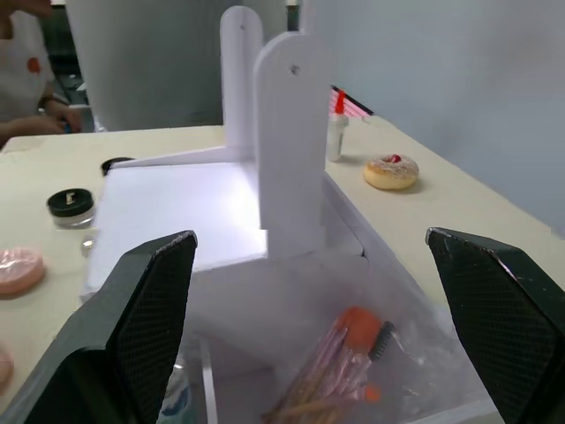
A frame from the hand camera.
**Compute the norm of the vector from pixel (349, 165) to pixel (467, 299). [metres] Digits only.**
0.545

**If I'm looking through this camera, how far away is pixel (349, 165)? [metres] Digits only.**
0.615

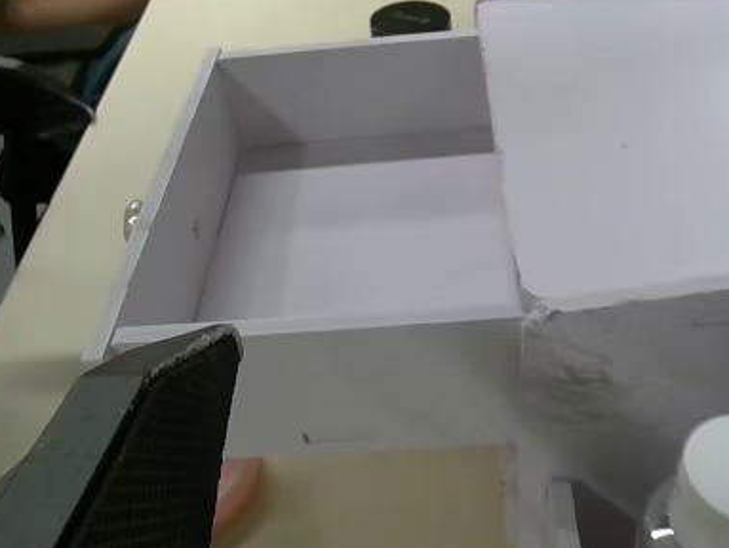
**Compute the norm of the vector from pixel (366, 354) to pixel (212, 499). [metres] Digits only.**
0.090

**If I'm looking through this camera, how far away is pixel (366, 354)? [metres] Digits only.**
0.178

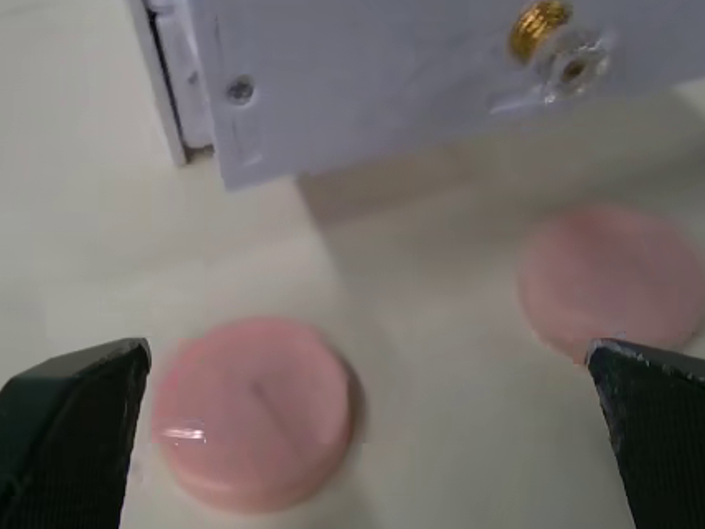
**Compute the norm of the vector from pixel (182, 369) to pixel (261, 498). [metres] Digits only.**
0.044

**If I'm looking through this camera, how far away is pixel (524, 81)? [metres] Digits only.**
0.159

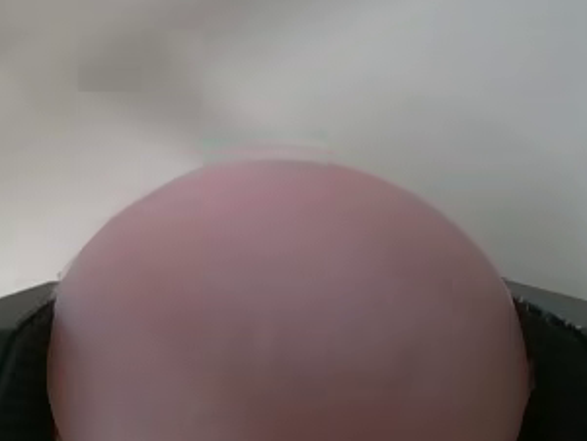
**Compute the norm of the vector from pixel (176, 184) to pixel (326, 184). [metres] Digits only.**
0.019

**If I'm looking through this camera, how far away is pixel (192, 106)? [metres] Digits only.**
0.161

